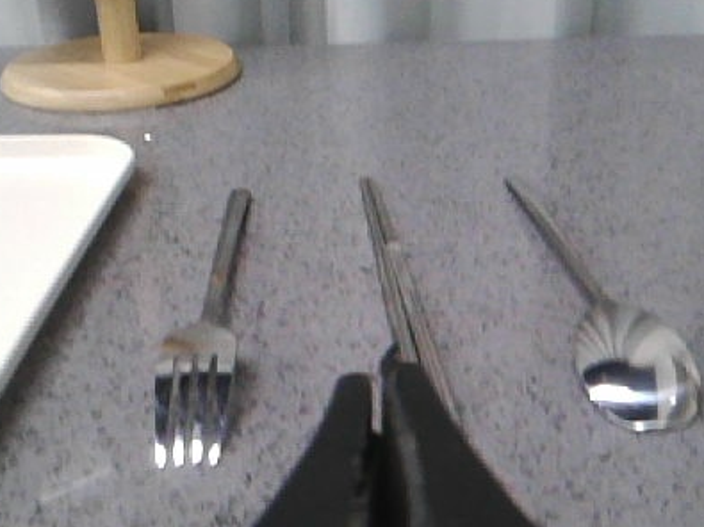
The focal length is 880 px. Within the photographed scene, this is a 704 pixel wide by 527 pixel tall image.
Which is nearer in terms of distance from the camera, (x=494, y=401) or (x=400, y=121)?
(x=494, y=401)

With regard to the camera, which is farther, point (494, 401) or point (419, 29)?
point (419, 29)

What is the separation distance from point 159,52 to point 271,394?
0.374 meters

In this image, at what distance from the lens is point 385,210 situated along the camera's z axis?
39.3 centimetres

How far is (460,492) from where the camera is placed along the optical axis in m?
0.084

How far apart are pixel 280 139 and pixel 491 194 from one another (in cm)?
13.1

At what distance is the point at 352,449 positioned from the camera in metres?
0.093

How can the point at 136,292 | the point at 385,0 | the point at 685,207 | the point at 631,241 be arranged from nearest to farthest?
the point at 136,292
the point at 631,241
the point at 685,207
the point at 385,0

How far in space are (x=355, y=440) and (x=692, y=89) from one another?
508 millimetres

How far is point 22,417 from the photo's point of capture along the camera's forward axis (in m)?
0.270

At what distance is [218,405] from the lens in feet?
0.858

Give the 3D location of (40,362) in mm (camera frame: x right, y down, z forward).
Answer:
(-103, 32, 296)

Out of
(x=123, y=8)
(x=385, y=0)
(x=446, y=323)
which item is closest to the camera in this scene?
(x=446, y=323)

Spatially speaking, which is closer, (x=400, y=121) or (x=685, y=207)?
(x=685, y=207)

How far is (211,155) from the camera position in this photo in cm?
45.7

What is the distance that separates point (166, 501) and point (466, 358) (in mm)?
106

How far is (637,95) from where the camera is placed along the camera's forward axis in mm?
530

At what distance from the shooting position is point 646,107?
50.9cm

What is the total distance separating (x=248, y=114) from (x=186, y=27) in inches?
7.01

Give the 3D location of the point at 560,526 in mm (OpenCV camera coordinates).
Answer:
(52, 66, 227)

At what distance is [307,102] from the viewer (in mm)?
531

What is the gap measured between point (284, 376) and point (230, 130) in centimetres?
23.7

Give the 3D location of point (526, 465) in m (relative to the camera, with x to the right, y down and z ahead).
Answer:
(0.048, 0.055, 0.246)
